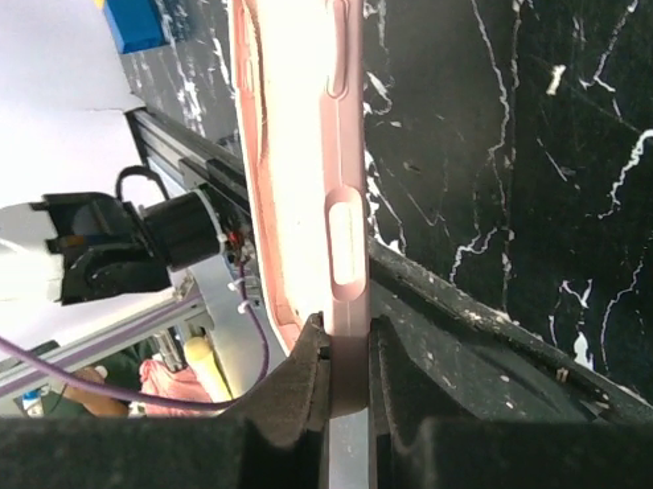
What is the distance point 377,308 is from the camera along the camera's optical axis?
0.296 m

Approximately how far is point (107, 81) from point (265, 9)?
23.91 inches

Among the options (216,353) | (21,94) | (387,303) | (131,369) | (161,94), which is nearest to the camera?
(387,303)

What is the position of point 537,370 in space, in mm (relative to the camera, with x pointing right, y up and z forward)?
(81, -48, 193)

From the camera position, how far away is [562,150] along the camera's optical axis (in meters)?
0.141

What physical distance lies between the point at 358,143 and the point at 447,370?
0.570 feet

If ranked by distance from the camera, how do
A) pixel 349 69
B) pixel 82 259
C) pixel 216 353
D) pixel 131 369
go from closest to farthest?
pixel 349 69 → pixel 82 259 → pixel 216 353 → pixel 131 369

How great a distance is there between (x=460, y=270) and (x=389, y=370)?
0.113 meters

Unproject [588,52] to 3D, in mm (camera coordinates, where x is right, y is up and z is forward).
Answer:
(64, 47, 124)

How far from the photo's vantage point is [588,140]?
0.133 m

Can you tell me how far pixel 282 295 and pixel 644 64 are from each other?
12.7 centimetres

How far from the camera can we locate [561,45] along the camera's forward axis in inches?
5.11

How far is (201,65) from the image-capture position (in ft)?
1.254

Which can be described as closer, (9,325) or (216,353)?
(9,325)

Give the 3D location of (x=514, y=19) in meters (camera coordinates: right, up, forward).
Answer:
(0.051, 0.061, 0.139)

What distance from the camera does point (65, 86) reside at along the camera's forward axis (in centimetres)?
65.6

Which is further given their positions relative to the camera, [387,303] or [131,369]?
[131,369]

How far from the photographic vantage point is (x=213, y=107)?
396 millimetres

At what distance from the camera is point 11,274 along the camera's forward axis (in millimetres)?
382

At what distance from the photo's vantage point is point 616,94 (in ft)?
0.399

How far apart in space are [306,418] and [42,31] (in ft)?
2.264

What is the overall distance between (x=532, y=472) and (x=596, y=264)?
13.2 centimetres

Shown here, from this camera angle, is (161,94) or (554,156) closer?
(554,156)
